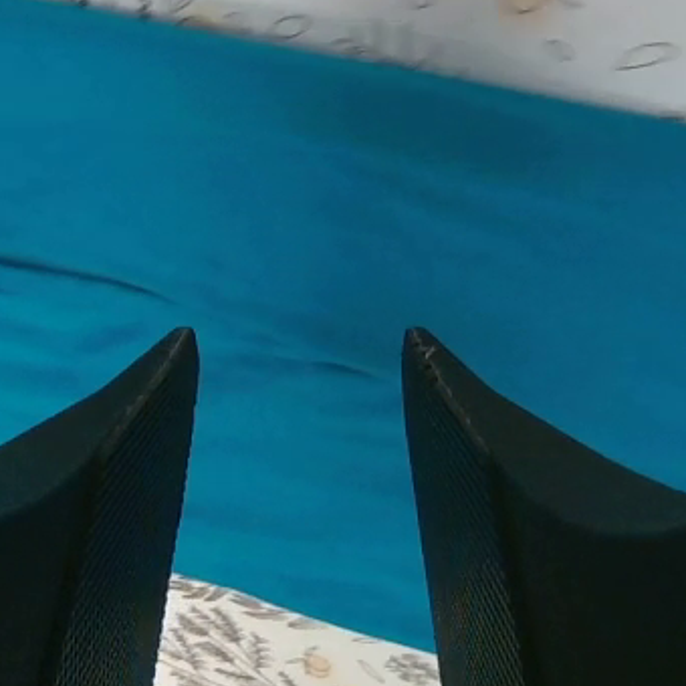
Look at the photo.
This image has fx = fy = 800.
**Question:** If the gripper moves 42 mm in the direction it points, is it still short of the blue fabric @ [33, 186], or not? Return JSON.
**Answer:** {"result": true}

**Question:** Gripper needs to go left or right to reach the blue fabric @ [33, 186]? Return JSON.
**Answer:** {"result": "left"}

